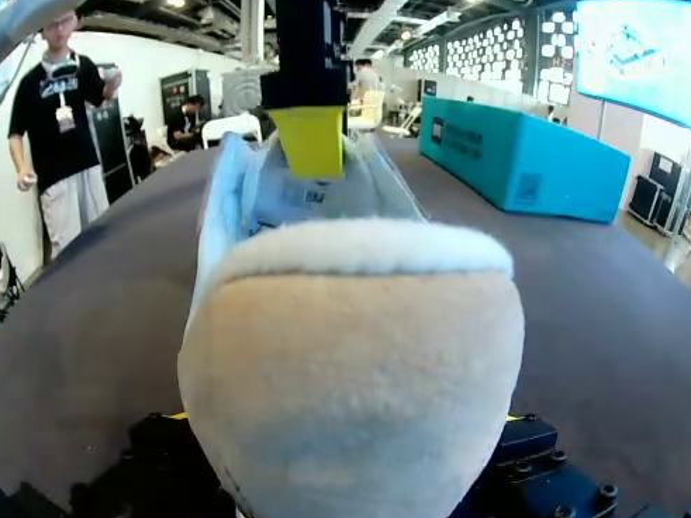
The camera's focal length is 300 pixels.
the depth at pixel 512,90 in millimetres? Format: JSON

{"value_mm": 4511}

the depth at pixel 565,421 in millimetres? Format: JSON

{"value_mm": 113}

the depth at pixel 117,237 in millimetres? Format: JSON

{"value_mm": 308}

